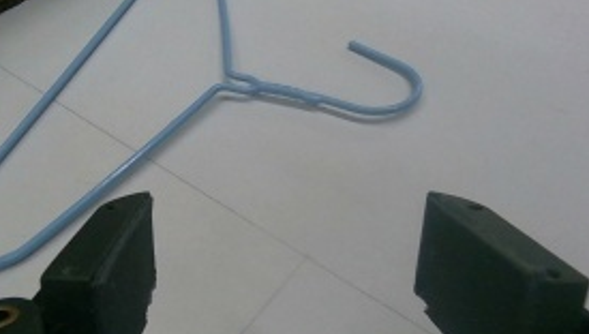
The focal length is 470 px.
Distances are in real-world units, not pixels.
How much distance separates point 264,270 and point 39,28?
0.241 metres

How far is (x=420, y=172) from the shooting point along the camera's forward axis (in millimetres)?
213

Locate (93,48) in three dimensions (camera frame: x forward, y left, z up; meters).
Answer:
(0.283, 0.125, 0.074)

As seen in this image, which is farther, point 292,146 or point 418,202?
point 292,146

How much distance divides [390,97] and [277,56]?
0.229ft

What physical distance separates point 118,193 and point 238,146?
6.1cm

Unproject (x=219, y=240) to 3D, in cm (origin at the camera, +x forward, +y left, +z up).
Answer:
(19.0, 3.1, -3.1)

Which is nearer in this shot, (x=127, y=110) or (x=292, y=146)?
(x=292, y=146)

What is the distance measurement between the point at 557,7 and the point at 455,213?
0.843 feet

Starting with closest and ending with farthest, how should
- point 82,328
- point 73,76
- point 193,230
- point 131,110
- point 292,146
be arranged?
point 82,328, point 193,230, point 292,146, point 131,110, point 73,76

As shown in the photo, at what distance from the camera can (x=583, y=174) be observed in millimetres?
211

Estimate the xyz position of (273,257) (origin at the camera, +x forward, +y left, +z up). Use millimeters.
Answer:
(185, 9, -37)

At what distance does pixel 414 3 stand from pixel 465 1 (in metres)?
0.030

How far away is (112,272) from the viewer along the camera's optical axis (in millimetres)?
69

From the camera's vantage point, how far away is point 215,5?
31.2 cm

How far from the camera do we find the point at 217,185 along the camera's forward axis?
0.210 metres

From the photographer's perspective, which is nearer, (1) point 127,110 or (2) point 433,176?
(2) point 433,176

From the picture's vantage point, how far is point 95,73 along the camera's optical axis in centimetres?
26.8

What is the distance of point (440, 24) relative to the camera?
287 mm

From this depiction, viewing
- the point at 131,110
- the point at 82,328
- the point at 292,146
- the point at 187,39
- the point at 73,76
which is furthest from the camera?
the point at 187,39

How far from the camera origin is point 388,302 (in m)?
0.172

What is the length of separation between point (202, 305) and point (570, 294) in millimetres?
130

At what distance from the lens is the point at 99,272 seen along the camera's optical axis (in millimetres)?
66
